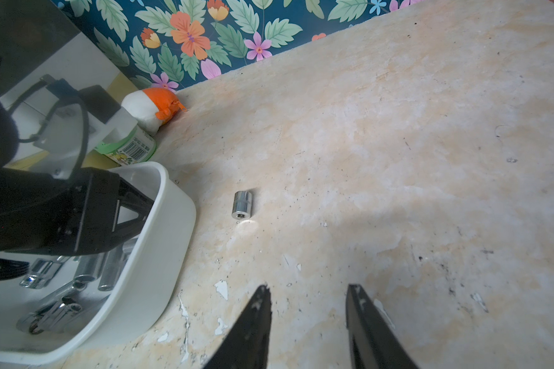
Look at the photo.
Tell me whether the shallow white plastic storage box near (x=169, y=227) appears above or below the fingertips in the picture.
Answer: above
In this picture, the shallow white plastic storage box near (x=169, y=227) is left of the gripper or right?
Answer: left
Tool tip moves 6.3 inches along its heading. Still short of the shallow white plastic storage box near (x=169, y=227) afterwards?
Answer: no
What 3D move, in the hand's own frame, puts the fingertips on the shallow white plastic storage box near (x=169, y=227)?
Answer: left 5.1 inches, down 1.8 inches and forward 4.0 inches
